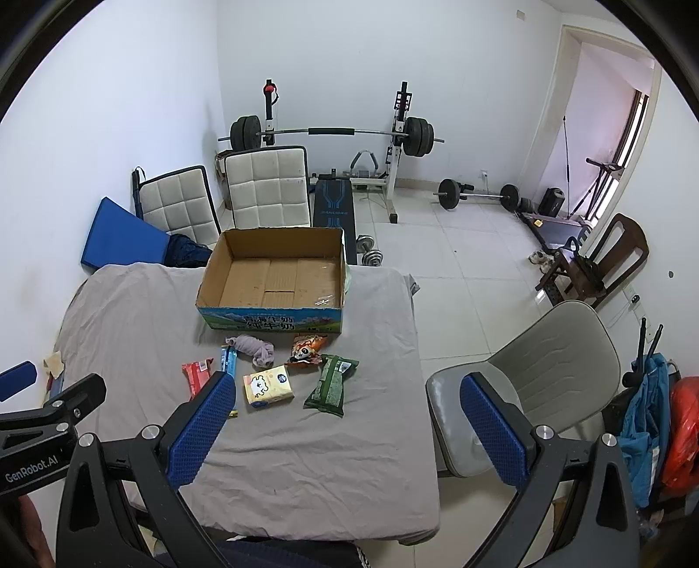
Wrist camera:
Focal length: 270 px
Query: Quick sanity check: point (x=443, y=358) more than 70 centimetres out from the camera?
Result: yes
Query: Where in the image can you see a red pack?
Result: (x=197, y=376)
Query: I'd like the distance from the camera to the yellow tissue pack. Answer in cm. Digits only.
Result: 50.2
